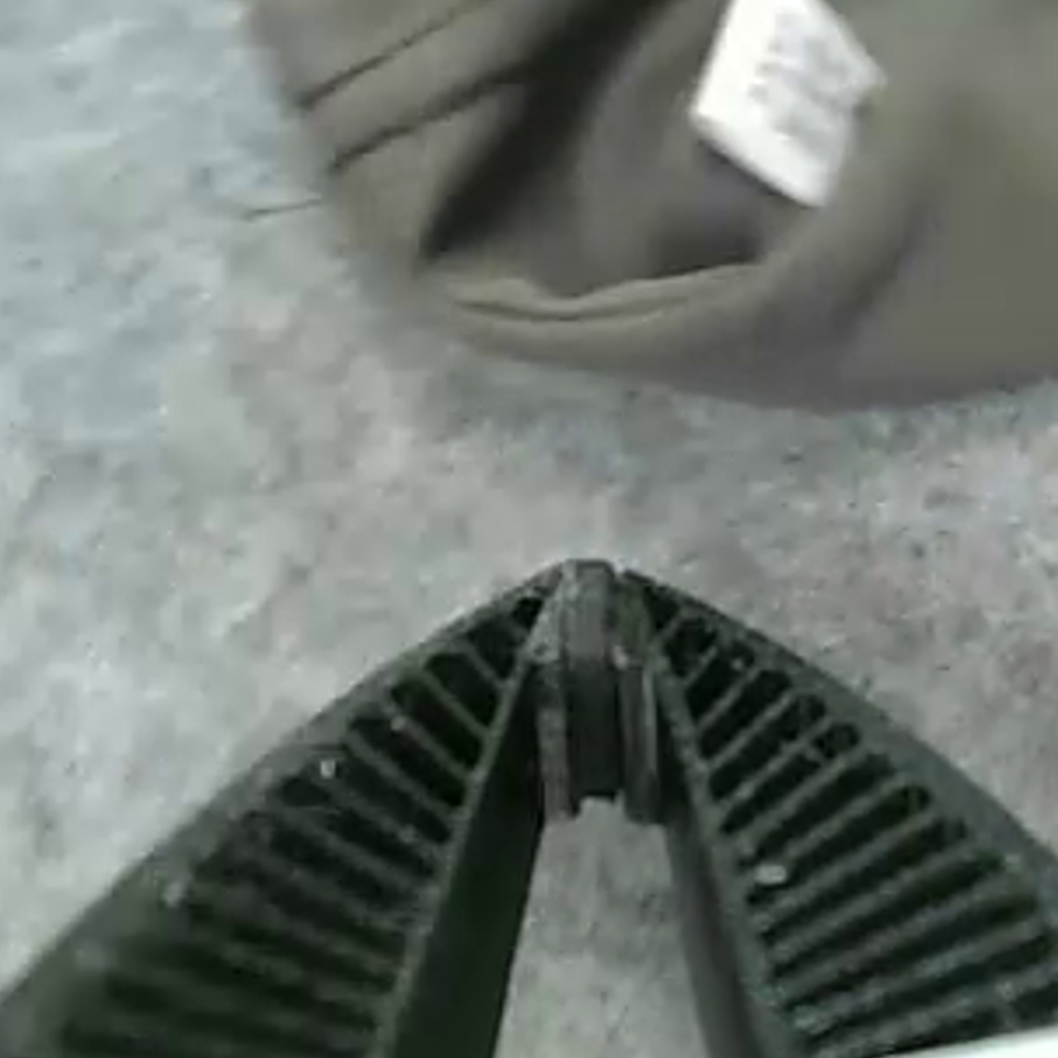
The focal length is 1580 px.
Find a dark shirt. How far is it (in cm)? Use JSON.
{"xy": [937, 151], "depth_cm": 13.1}
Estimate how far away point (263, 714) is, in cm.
14.3
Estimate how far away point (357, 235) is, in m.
0.147
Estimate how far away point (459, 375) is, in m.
0.147
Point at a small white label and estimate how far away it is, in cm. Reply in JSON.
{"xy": [783, 85], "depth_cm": 12.5}
